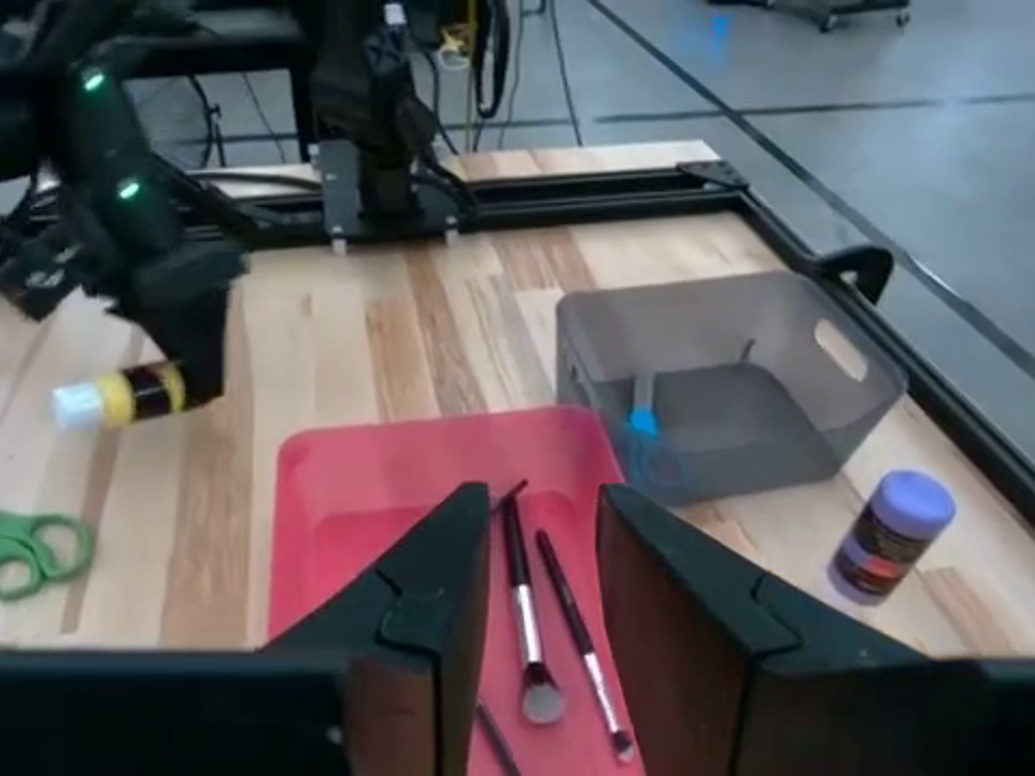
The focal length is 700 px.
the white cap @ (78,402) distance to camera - 40.6 cm
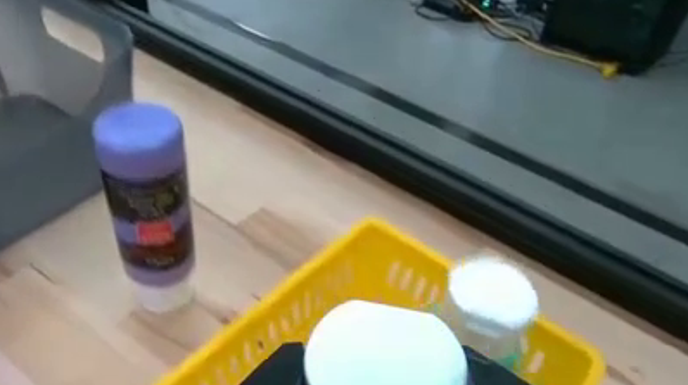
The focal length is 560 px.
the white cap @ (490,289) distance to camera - 16.8 cm
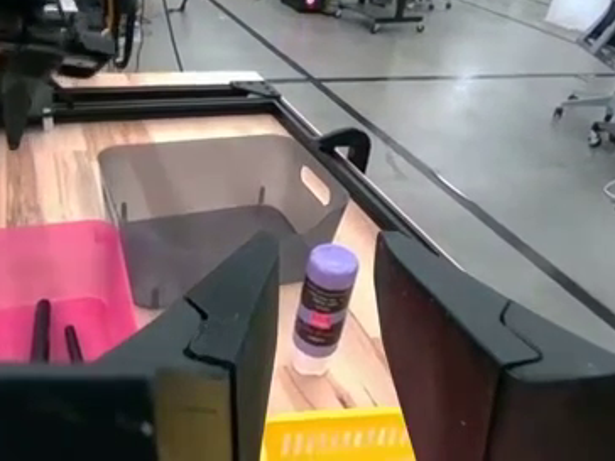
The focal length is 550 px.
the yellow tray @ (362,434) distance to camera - 30.9 cm
